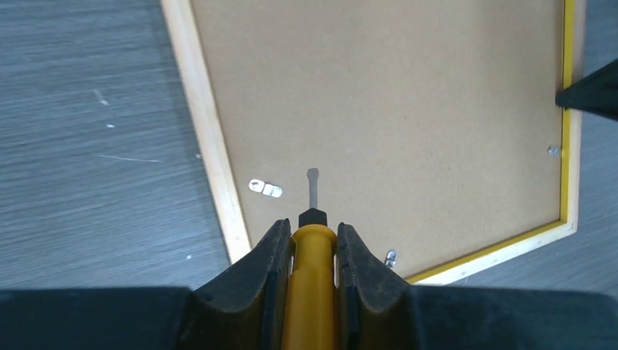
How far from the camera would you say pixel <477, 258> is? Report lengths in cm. 33.0 centimeters
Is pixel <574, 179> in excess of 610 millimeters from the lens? No
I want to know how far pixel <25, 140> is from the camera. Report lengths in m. 0.218 meters
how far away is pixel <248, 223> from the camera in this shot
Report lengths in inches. 10.4 inches
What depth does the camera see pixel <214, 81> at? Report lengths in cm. 23.8 centimeters
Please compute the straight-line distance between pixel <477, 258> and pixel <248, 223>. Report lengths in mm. 213 millimeters
